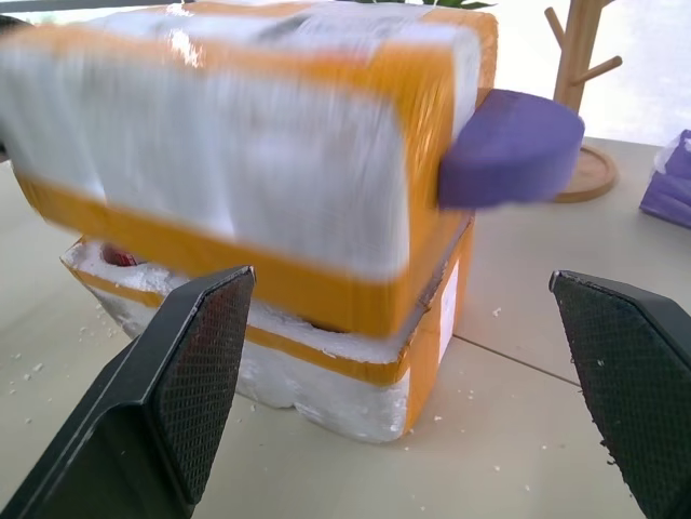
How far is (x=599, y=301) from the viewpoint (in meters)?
0.08

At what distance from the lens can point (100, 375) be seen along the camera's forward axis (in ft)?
0.20

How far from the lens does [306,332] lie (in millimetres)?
206

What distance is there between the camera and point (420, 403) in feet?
0.85

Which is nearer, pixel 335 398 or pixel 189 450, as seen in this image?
pixel 189 450

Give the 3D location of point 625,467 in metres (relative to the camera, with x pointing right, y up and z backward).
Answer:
(0.050, -0.036, -0.073)

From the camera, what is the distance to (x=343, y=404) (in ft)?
0.77

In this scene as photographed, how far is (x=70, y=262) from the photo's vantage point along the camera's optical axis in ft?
0.92

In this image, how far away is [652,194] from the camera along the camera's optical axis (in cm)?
41.3

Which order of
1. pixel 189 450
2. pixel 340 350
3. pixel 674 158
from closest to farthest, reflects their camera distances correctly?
pixel 189 450
pixel 340 350
pixel 674 158

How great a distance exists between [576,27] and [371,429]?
0.44 metres

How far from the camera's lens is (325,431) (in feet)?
0.92

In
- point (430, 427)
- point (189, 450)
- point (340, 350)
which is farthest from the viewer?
point (430, 427)

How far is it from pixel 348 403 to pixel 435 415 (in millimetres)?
79

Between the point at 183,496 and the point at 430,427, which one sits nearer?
the point at 183,496

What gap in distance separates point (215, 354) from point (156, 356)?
1.4cm

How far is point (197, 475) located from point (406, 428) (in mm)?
204

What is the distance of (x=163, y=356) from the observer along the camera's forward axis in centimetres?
6.4

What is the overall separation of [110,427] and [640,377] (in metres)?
0.08

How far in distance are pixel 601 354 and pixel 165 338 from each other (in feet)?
0.26

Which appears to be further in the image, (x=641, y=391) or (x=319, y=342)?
(x=319, y=342)

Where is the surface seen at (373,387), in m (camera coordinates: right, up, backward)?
(0.016, -0.062, -0.206)

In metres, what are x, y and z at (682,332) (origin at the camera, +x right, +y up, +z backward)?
(0.054, -0.011, -0.067)
